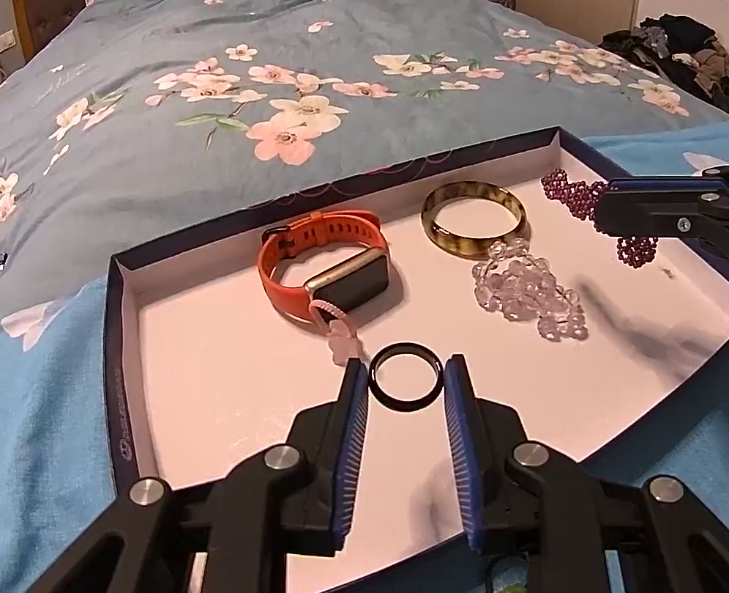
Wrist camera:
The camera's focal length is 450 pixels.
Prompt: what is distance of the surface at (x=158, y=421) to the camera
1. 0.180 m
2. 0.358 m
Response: 1. 0.180 m

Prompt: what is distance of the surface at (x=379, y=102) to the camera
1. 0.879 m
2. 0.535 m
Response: 2. 0.535 m

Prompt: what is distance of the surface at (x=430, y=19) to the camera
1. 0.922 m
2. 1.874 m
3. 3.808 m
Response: 1. 0.922 m

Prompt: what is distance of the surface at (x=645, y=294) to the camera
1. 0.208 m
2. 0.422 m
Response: 1. 0.208 m

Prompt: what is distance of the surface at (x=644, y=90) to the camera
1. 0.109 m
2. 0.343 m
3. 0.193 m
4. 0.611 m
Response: 4. 0.611 m

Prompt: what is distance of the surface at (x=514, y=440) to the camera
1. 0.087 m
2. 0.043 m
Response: 1. 0.087 m

